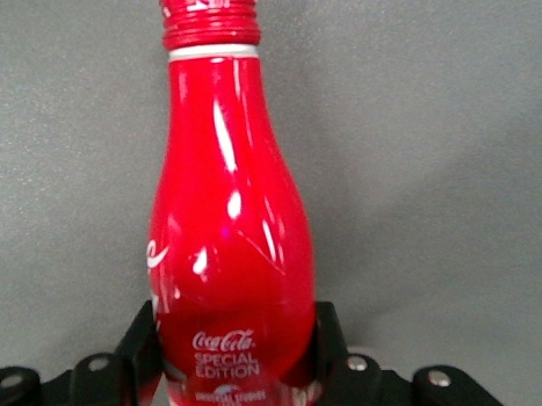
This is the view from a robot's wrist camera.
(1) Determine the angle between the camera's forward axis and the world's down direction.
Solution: 13°
